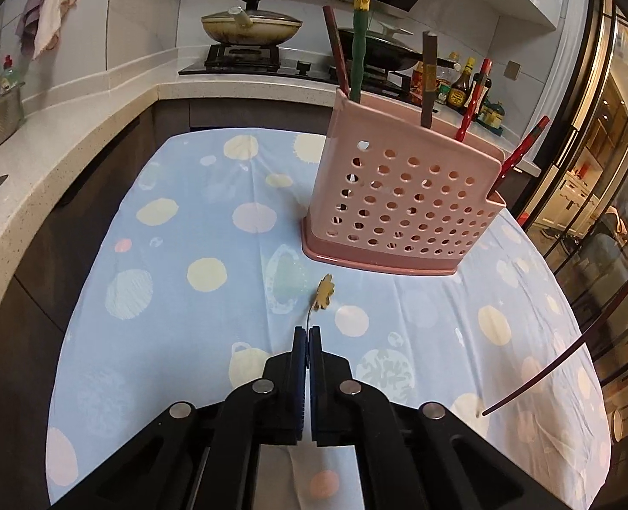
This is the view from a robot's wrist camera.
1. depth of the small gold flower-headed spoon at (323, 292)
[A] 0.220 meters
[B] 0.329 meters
A
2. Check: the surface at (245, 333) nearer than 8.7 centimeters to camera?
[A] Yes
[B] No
B
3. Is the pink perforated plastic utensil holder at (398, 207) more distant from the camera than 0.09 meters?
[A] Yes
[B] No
A
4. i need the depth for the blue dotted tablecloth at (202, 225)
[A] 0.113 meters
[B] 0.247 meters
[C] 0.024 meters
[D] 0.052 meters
B
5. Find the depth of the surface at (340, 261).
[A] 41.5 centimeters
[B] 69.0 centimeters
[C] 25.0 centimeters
C
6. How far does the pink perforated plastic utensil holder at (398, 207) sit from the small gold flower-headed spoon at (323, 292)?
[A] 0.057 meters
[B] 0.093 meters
B
